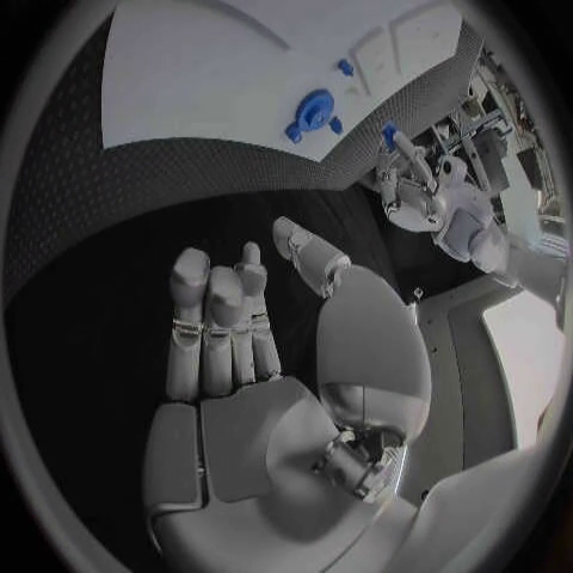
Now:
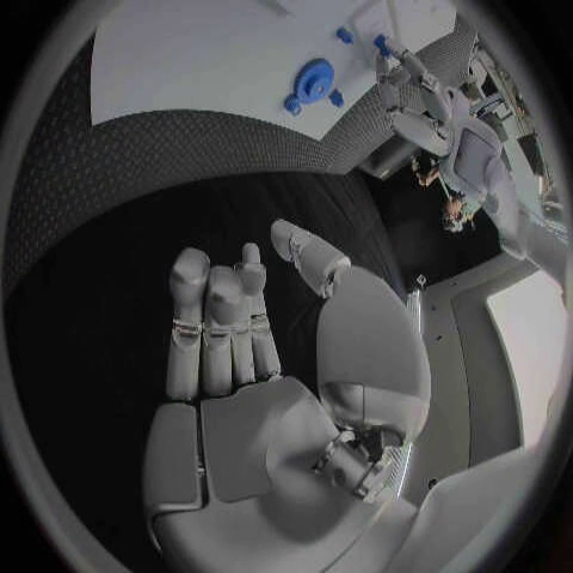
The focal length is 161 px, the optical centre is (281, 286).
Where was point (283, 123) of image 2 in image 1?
[284, 148]
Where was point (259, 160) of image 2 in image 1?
[261, 180]
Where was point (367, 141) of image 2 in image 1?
[365, 160]
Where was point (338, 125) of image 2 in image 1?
[337, 148]
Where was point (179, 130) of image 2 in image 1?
[186, 155]
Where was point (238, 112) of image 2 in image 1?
[242, 140]
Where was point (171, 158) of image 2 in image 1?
[178, 179]
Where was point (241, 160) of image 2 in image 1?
[244, 181]
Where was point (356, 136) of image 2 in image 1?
[355, 156]
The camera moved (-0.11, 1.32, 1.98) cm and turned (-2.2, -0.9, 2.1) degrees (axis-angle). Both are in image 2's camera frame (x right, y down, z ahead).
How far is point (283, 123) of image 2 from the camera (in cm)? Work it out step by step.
In image 1: (284, 148)
Lens distortion: too large to triangulate
Depth by eye ~ 21.0 cm
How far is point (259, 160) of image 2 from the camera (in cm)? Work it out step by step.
In image 1: (261, 180)
Lens distortion: too large to triangulate
Depth by eye ~ 27.4 cm
